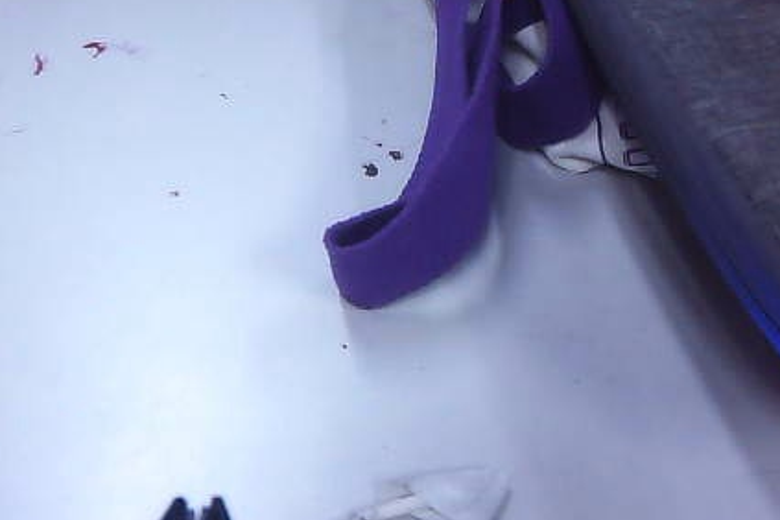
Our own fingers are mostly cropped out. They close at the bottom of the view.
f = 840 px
<question>Need the left-right offset of the purple strap at [458, 133] wrt the fingertips.</question>
<answer>right: 5.7 centimeters</answer>
<question>How far ahead along the tool axis is the purple strap at [458, 133] from the TCP?</question>
<answer>14.6 centimeters</answer>
